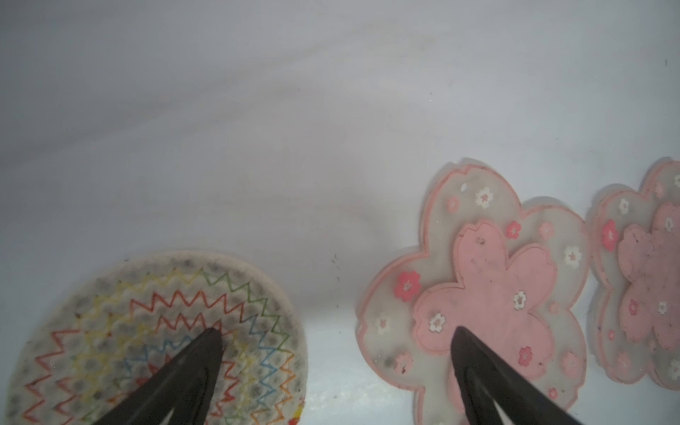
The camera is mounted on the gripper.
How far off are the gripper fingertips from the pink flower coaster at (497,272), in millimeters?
104 millimeters
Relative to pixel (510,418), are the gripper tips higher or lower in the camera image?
Higher
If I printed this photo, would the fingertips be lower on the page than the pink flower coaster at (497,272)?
Yes
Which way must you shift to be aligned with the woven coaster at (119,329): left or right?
Left
